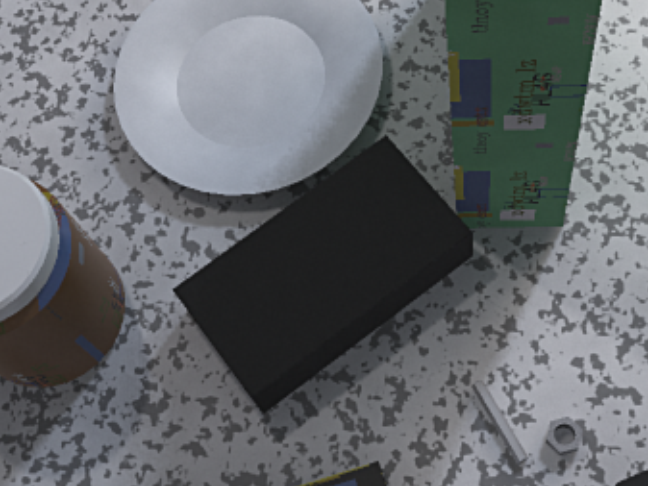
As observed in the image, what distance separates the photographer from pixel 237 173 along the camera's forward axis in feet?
2.042

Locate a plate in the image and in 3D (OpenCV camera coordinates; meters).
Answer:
[249,75], at (-0.044, -0.098, 0.654)

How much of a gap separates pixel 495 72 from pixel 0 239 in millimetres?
235

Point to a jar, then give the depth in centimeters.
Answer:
(6, 275), 50.5 centimeters

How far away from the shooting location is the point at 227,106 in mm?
649

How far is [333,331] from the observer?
0.557m

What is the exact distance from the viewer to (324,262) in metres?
0.572

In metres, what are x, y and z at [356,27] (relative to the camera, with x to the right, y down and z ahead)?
(0.019, -0.125, 0.646)

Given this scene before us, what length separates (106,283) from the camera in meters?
0.579

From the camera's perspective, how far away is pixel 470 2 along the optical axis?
1.328 feet

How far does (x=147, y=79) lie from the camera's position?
0.654 meters

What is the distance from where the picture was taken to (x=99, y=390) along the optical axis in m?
0.599

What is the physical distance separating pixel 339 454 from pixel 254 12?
27.0 cm

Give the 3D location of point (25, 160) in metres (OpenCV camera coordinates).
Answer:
(-0.175, -0.049, 0.657)
